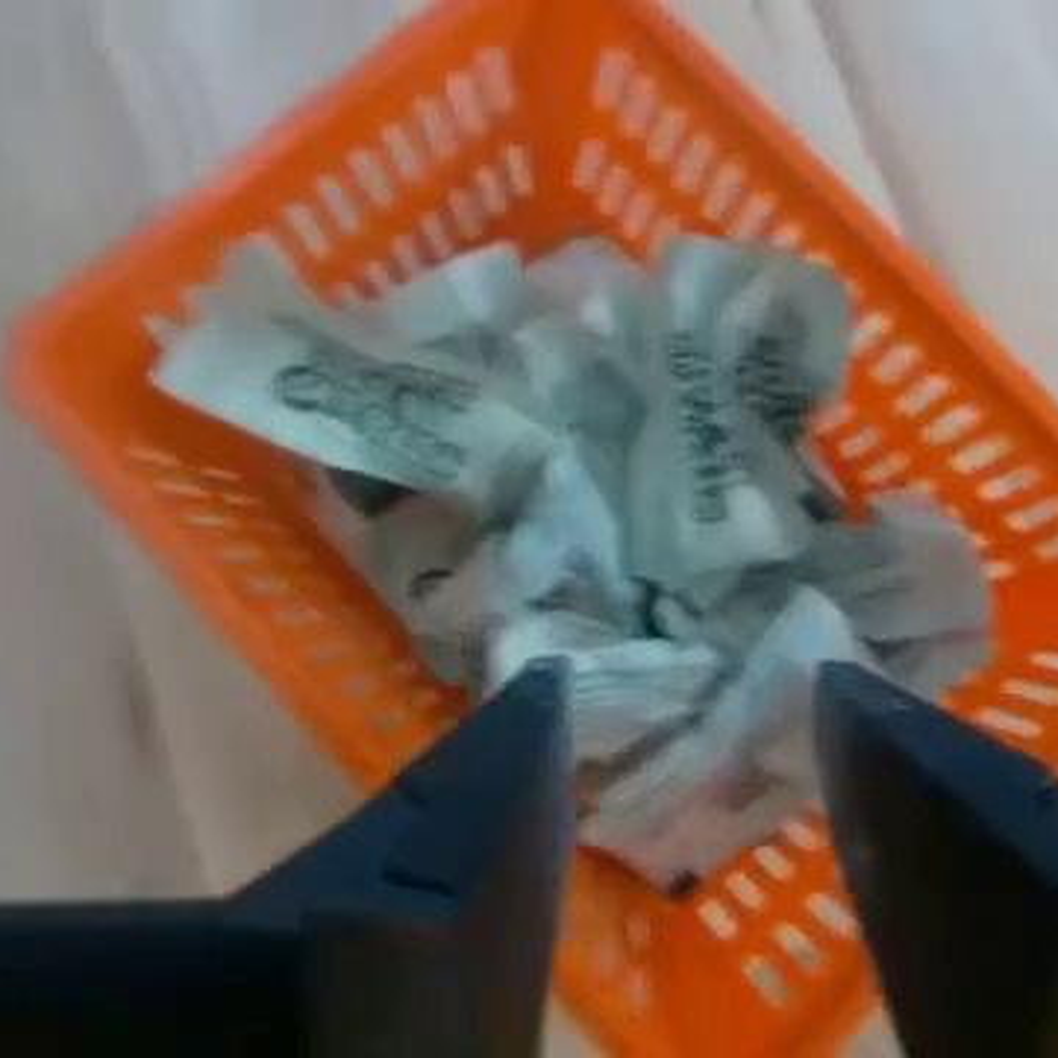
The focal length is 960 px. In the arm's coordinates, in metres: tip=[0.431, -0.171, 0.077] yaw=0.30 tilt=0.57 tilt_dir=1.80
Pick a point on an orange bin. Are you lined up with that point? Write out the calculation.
Orange bin: at (133, 327)
Where the gripper would land: (662, 706)
Offset right in the image ≈ -0.082 m
Offset up in the image ≈ 0.056 m
Image right, in the arm's axes = (cos(yaw), sin(yaw)) = (cos(0.30), sin(0.30)) = (0.955, 0.296)
Image up, in the arm's axes = (-sin(yaw), cos(yaw)) = (-0.296, 0.955)
Move = offset right × image right + offset up × image up = -0.082 × (0.955, 0.296) + 0.056 × (-0.296, 0.955) = (-0.095, 0.029) m
Target = tip + move = (0.431, -0.171) + (-0.095, 0.029) = (0.336, -0.142) m
Length of the move = √((-0.095)² + 0.029²) = 0.099 m
Lined up (within 0.02 m)? 0.099 ≥ 0.02, so no
